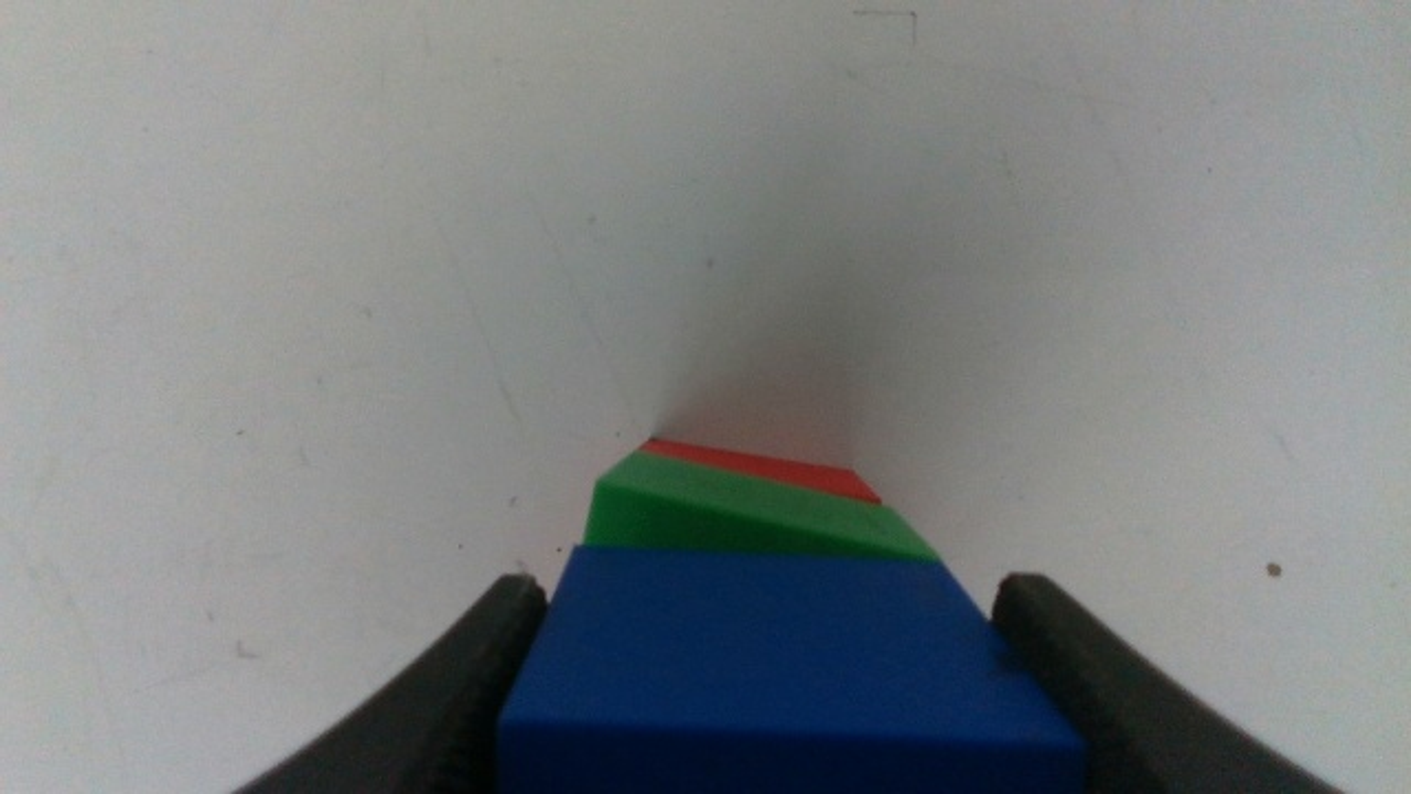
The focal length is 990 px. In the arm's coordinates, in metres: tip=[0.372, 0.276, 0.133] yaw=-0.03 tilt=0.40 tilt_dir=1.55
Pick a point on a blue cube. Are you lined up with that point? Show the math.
Blue cube: at (788, 676)
Spot straight below the gripper: (752, 671)
Gap right in the picture ≈ 0.003 m
Gap up in the picture ≈ 0.003 m
Picture right, in the arm's axes = (cos(yaw), sin(yaw)) = (cos(-0.03), sin(-0.03)) = (1.000, -0.030)
Picture up, in the arm's axes = (-sin(yaw), cos(yaw)) = (0.030, 1.000)
Move = gap right × picture right + gap up × picture up = 0.003 × (1.000, -0.030) + 0.003 × (0.030, 1.000) = (0.003, 0.003) m
Target = tip + move = (0.372, 0.276) + (0.003, 0.003) = (0.375, 0.279) m
Length of the move = √(0.003² + 0.003²) = 0.004 m
Lined up (within 0.02 m)? 0.004 < 0.02, so yes
